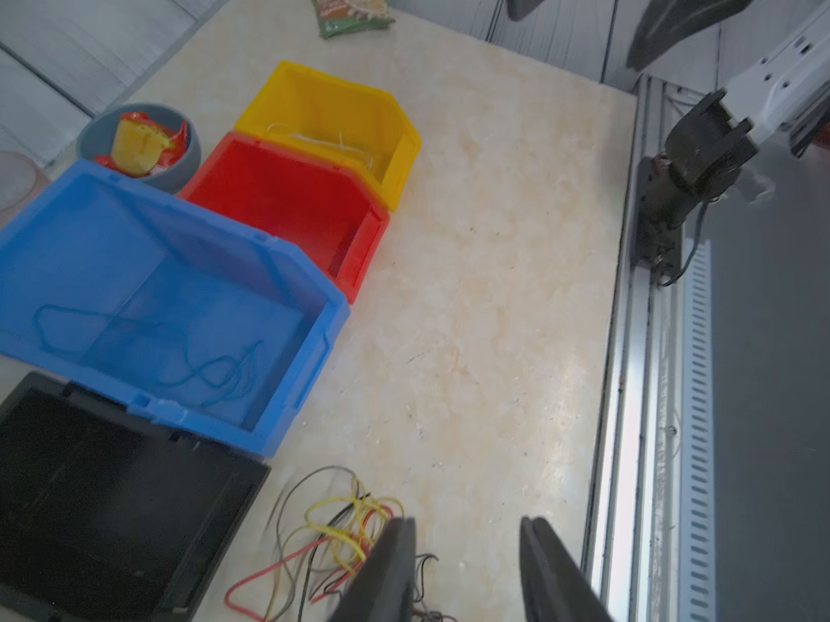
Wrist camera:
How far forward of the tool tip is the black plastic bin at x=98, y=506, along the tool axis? ~0.140 m.
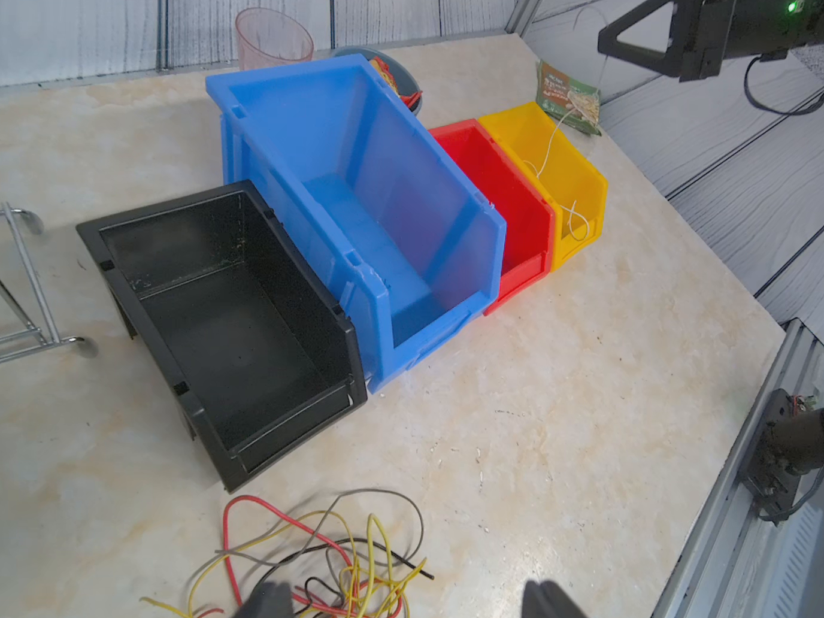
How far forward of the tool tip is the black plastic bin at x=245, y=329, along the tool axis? ~0.247 m.
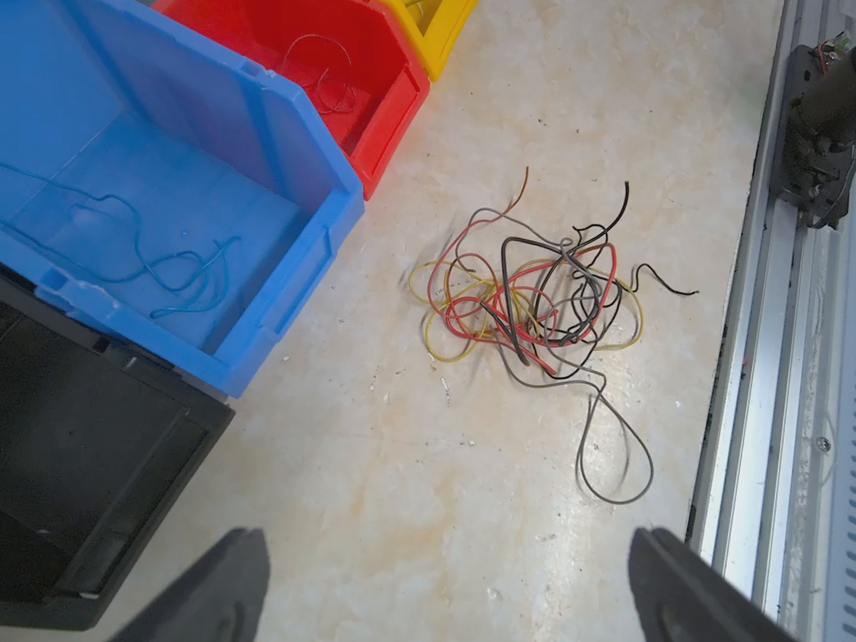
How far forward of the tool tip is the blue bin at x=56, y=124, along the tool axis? ~0.259 m.
